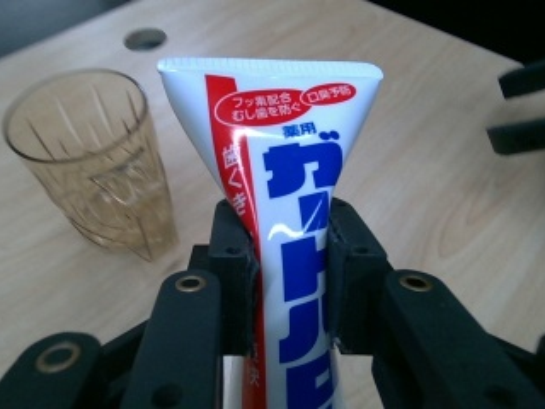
Which sits closer to the camera, the spot at column 290, row 162 or the spot at column 171, row 24, in this frame?
That's the spot at column 290, row 162.
Less than 0.07 m between the lens and the white toothpaste tube at column 290, row 171? Write "unknown" for anything that's not in the picture.
no
Please tell me the depth of the spot at column 421, row 258 as seen from the camera. [m]
I'd estimate 0.267 m.
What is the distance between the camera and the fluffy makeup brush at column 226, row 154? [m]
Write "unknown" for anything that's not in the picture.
unknown
